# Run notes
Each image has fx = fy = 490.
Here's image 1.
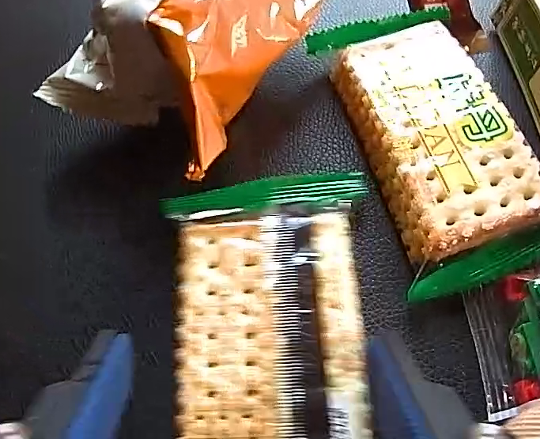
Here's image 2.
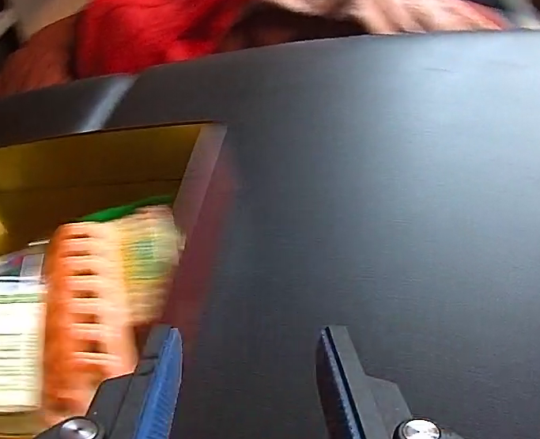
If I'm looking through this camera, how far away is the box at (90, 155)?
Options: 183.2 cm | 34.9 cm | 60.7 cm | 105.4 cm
34.9 cm
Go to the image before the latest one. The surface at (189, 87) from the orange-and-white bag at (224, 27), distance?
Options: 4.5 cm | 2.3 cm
2.3 cm
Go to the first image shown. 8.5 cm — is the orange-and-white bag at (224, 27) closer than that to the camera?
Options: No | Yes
No
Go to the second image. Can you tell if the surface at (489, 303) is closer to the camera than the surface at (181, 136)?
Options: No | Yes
Yes
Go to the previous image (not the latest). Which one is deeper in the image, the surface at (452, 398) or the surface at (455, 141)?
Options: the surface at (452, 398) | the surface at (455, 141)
the surface at (455, 141)
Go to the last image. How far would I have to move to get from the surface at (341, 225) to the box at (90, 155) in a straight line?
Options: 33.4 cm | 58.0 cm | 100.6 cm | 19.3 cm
19.3 cm
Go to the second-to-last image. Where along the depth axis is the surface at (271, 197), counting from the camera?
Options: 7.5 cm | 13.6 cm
13.6 cm
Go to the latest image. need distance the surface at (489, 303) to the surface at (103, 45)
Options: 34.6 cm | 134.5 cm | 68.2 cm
68.2 cm
